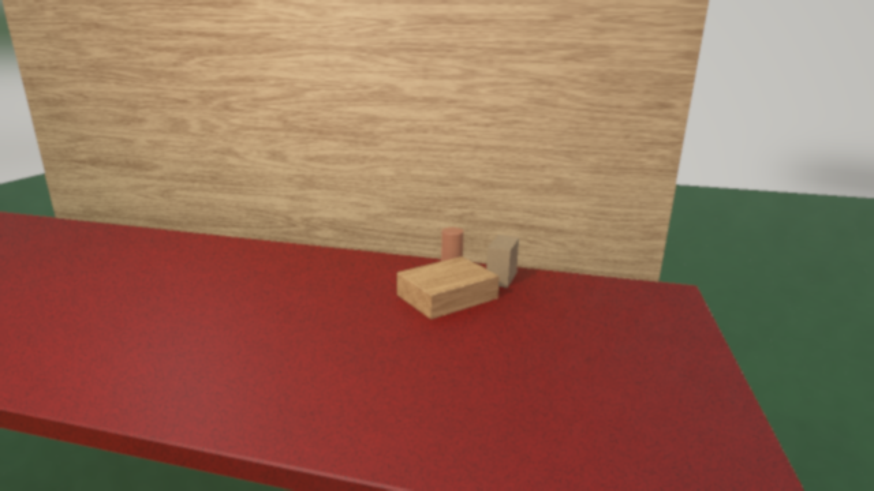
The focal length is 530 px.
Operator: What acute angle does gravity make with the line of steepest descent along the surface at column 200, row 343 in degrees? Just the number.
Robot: 90
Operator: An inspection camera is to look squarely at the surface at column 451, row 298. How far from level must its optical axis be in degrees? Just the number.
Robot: 1
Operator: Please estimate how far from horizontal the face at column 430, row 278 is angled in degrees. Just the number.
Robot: 0
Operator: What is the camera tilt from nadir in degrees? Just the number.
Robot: 69
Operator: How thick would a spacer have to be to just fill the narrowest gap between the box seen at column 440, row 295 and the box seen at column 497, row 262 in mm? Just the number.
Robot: 18
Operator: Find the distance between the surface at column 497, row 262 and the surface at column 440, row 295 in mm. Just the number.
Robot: 145
